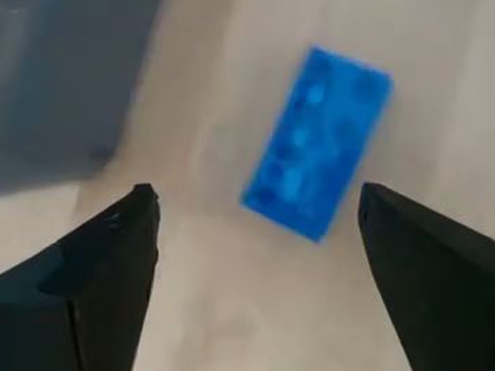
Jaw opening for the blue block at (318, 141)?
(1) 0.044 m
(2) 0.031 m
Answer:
2
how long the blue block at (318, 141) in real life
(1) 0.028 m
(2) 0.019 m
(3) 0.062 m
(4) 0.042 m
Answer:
3
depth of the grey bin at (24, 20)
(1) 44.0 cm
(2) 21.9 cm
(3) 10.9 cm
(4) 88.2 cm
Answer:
2
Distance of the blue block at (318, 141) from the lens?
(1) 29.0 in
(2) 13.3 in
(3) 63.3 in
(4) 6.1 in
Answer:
4
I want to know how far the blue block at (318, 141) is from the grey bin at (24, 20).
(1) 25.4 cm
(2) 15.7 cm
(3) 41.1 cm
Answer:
2
